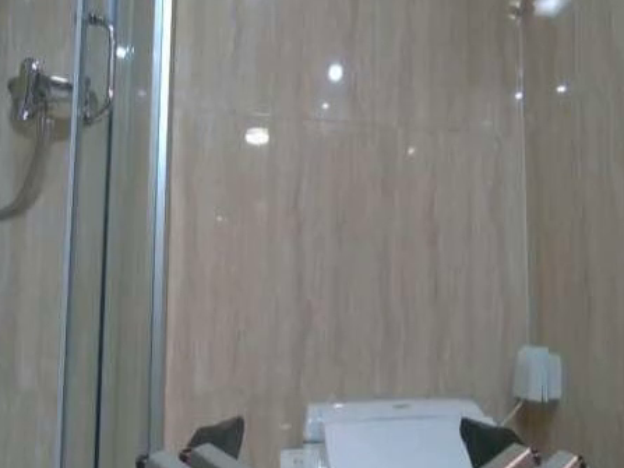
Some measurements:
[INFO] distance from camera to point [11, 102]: 1.3 m
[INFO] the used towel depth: No used towel in this image
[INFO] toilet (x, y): [388, 439]
